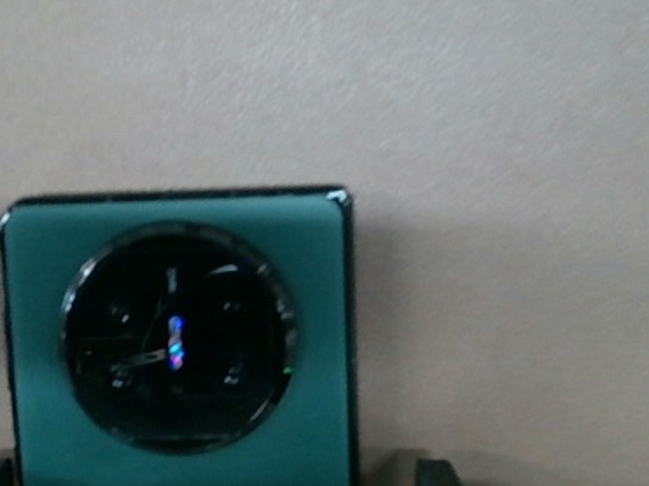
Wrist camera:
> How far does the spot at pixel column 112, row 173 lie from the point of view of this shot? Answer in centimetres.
14.0
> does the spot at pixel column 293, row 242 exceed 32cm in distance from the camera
no
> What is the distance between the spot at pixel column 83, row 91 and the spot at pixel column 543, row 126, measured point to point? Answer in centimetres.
9.7
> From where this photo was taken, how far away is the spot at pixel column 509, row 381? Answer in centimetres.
15.4
